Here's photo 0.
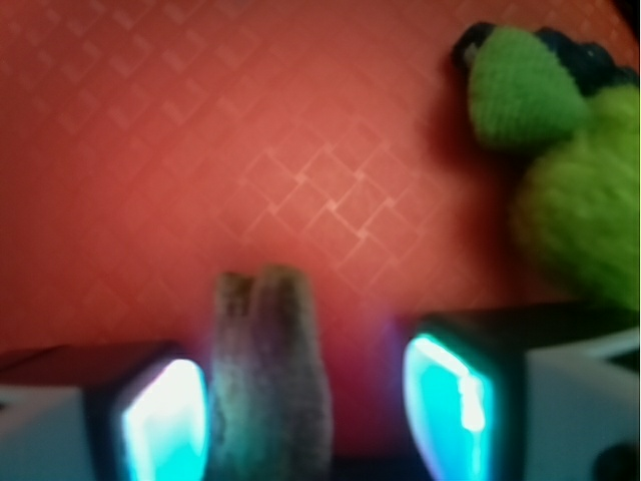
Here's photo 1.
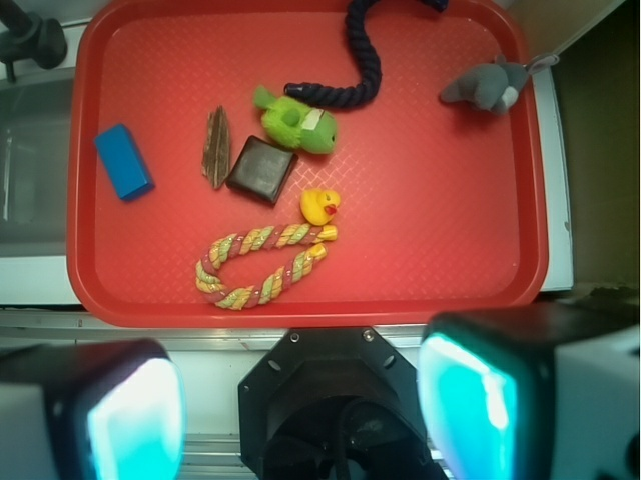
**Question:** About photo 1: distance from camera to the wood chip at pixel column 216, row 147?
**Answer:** 10.9 inches.

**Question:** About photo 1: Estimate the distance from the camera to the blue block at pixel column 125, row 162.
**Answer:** 10.6 inches.

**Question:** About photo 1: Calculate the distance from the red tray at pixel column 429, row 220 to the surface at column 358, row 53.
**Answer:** 6.2 inches.

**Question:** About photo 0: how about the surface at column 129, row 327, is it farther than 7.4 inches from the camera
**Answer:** No.

